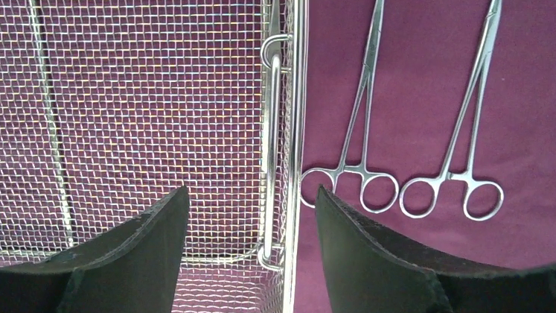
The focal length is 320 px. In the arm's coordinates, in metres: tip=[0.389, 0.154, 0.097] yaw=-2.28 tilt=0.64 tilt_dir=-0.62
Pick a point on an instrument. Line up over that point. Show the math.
Instrument: at (491, 22)
Going straight down, the gripper lands at: (259, 154)
Gap right in the image ≈ 0.143 m
Gap up in the image ≈ 0.086 m
Image right, in the arm's axes = (cos(yaw), sin(yaw)) = (cos(-2.28), sin(-2.28)) = (-0.651, -0.759)
Image up, in the arm's axes = (-sin(yaw), cos(yaw)) = (0.759, -0.651)
Move = gap right × image right + gap up × image up = 0.143 × (-0.651, -0.759) + 0.086 × (0.759, -0.651) = (-0.028, -0.165) m
Target = tip + move = (0.389, 0.154) + (-0.028, -0.165) = (0.361, -0.011) m
Distance to move = √((-0.028)² + (-0.165)²) = 0.167 m
Already lined up (within 0.02 m)? 0.167 ≥ 0.02, so no
